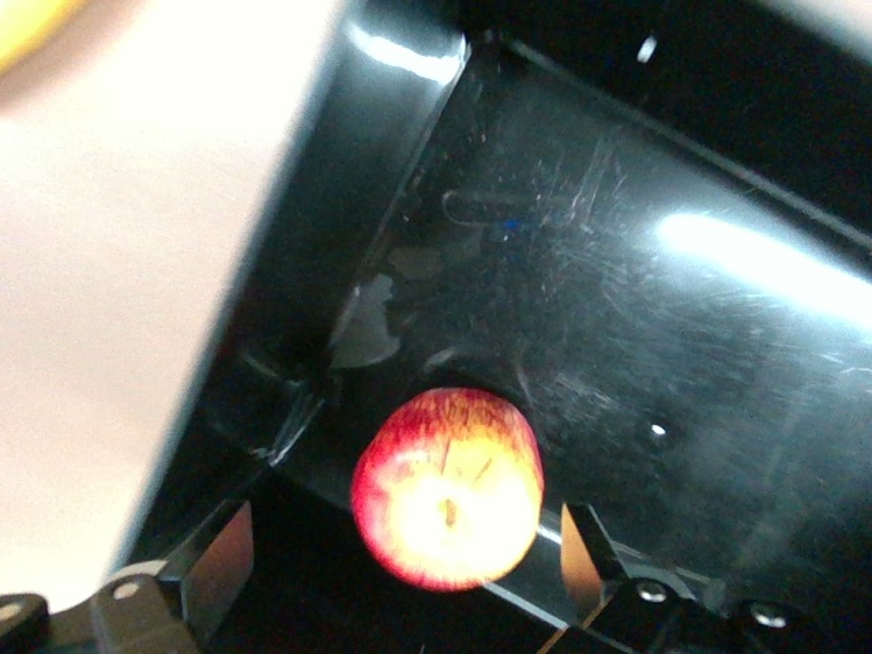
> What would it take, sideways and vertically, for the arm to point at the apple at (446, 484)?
Right 1.2 centimetres, then up 0.9 centimetres
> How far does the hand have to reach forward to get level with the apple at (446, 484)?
1.8 centimetres
